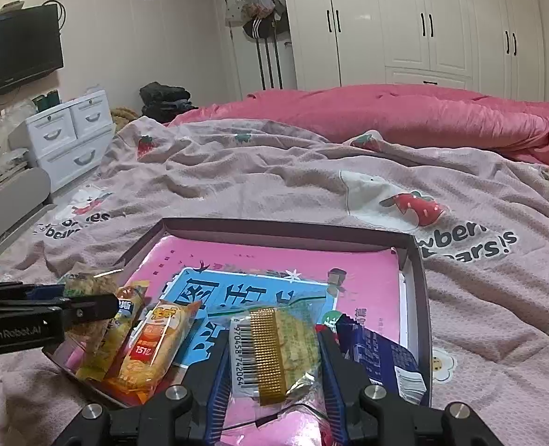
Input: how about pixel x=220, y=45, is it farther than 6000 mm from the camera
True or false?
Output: false
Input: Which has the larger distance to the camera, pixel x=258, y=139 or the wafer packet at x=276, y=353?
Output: pixel x=258, y=139
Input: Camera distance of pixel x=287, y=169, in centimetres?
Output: approx. 45.0 cm
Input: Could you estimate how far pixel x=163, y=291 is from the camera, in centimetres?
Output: approx. 27.5 cm
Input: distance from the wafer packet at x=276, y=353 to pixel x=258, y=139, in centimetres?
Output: approx. 53.7 cm
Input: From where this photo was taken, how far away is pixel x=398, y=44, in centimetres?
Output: approx. 192.8 cm
